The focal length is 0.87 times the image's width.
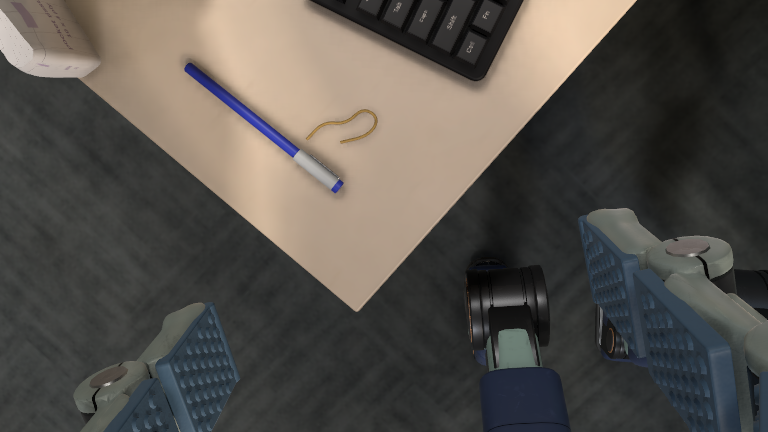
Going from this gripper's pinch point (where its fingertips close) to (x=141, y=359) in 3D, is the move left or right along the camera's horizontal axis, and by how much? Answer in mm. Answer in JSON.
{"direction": "left", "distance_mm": 61}

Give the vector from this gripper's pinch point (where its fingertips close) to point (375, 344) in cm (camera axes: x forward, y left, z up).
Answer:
(114.4, 2.1, -22.4)

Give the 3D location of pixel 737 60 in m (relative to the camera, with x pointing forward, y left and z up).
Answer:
(1.167, -0.614, 0.270)

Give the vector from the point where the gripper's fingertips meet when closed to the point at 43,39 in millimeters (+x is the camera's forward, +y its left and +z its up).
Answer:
(277, 230, 144)

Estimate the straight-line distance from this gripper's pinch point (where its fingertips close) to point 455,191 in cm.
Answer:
34.2

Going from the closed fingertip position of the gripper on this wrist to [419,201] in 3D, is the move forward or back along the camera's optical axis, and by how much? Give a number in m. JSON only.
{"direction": "forward", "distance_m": 0.339}

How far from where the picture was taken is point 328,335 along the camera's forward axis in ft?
4.32

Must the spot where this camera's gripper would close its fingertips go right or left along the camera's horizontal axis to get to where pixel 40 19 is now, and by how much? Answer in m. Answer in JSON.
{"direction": "left", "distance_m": 0.235}

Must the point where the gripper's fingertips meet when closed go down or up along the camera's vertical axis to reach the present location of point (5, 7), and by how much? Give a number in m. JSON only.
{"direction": "up", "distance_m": 0.159}

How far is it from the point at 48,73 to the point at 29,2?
0.05 metres

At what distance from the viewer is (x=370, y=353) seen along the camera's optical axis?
1.32 m

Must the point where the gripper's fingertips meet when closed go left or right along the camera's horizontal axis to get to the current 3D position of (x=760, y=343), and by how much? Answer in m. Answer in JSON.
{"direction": "right", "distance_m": 0.051}

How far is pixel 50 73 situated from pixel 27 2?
0.157 feet

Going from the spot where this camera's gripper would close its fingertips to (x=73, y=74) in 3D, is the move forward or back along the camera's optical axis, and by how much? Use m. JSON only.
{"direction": "forward", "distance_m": 0.324}

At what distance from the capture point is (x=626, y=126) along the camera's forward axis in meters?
1.20

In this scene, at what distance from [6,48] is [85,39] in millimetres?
76

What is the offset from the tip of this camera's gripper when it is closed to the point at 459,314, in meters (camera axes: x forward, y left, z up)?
(1.119, -0.140, -0.162)

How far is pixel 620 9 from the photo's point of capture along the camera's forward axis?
47.2 centimetres

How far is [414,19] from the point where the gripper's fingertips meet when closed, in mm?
338

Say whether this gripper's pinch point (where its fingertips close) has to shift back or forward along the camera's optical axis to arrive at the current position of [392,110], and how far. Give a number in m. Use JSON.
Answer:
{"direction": "forward", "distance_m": 0.329}
